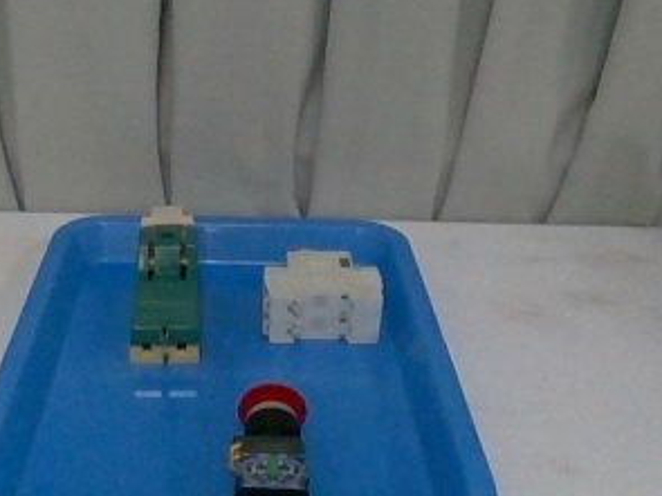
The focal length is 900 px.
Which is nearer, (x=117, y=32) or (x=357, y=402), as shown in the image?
(x=357, y=402)

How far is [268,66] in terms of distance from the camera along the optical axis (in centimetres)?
66.4

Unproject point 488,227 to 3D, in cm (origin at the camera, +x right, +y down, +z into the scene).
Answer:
(13.0, -1.6, 77.4)

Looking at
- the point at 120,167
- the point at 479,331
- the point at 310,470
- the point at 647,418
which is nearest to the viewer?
the point at 310,470

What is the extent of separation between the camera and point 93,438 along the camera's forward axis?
19.27 inches

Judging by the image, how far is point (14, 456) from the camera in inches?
17.71

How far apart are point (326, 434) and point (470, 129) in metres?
0.308

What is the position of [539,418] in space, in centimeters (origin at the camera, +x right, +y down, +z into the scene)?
(12.3, 10.2, 54.4)

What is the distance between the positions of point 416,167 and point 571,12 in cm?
15.7

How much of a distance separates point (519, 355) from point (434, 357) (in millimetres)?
92

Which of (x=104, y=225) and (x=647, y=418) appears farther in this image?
(x=104, y=225)

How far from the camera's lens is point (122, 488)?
0.456 m

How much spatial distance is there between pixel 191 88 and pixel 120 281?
154 millimetres

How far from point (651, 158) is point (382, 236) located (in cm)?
23.5

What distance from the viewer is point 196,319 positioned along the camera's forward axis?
1.825ft

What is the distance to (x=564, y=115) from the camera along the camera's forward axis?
73.7 cm

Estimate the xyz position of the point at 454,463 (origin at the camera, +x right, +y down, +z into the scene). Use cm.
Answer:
(6.2, 11.0, 46.2)

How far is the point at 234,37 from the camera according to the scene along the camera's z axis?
0.652 meters

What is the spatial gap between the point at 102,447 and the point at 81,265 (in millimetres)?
193

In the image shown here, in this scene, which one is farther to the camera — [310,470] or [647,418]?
[647,418]

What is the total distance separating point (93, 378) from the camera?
538 millimetres

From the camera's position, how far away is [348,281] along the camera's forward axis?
0.593 metres

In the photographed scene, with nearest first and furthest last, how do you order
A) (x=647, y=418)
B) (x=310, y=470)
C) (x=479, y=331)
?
1. (x=310, y=470)
2. (x=647, y=418)
3. (x=479, y=331)
